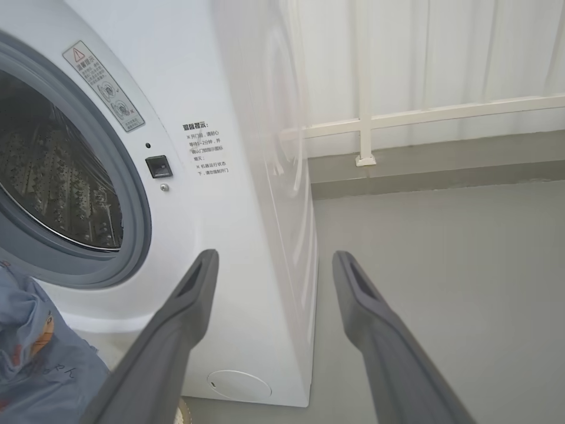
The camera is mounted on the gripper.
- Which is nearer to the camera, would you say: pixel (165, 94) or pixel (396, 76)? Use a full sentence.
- Comparing how far pixel (165, 94) and pixel (396, 76) are from the camera, the nearer is pixel (165, 94).
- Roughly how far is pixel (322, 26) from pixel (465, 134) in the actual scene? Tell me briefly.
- Straight-line distance, pixel (322, 26) to pixel (465, 134): 0.609 meters.
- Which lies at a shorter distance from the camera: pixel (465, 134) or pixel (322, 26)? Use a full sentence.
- Of pixel (465, 134) and pixel (322, 26), the one in front from the camera's view is pixel (322, 26).
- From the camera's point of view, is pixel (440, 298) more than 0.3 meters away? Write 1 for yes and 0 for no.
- 1
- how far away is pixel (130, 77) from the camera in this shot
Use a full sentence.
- Pixel (130, 77) appears at a camera distance of 0.212 meters.
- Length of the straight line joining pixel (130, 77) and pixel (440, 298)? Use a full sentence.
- The 3D distance between pixel (130, 77) and pixel (440, 298) comes to 0.662 meters.
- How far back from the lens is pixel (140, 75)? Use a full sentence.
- The camera sees pixel (140, 75) at a depth of 0.208 meters.
